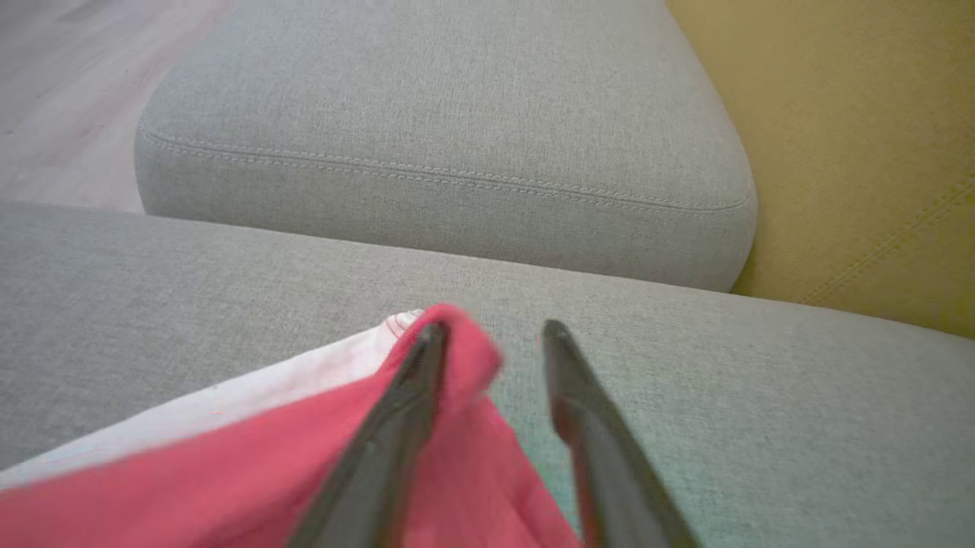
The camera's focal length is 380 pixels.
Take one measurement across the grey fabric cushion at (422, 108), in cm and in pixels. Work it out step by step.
Actual size ≈ 49.3 cm
Edges: (170, 75), (743, 152)
Size in the image = √((743 − 170)² + (152 − 75)²) = 578 px
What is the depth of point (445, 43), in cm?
32.5
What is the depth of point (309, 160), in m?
0.276
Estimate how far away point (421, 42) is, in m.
0.322
